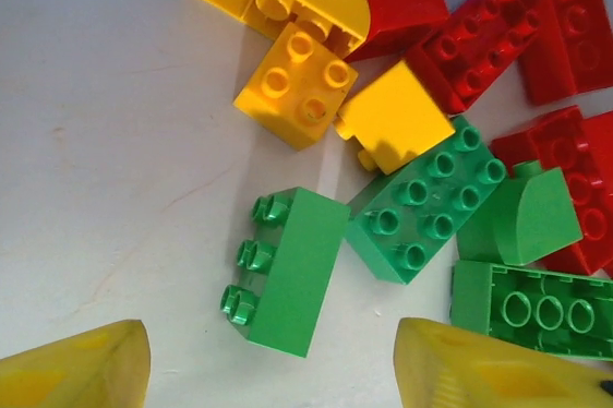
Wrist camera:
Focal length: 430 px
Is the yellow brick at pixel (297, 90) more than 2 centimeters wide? Yes
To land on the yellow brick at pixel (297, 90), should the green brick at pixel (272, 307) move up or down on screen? Up
